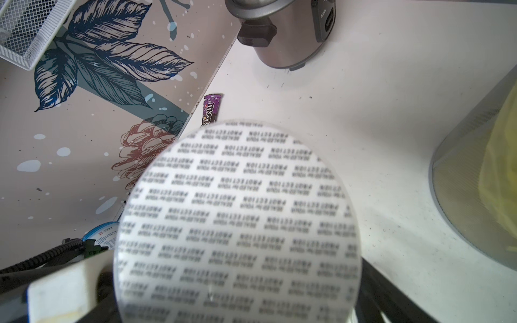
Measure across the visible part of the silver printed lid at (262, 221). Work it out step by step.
Real size ≈ 8.2 cm
Edge pixels: (120, 221), (356, 221)
Size in pixels = 356 − 120 = 236 px
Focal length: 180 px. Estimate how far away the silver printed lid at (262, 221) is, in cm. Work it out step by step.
Distance from the camera = focal length × real size ÷ size in pixels = 180 × 8.2 ÷ 236 = 6.3 cm
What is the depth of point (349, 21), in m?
0.43
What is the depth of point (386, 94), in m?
0.36
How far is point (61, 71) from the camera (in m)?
0.38
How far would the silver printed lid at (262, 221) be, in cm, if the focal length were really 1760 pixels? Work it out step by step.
Distance from the camera = focal length × real size ÷ size in pixels = 1760 × 8.2 ÷ 236 = 61.2 cm
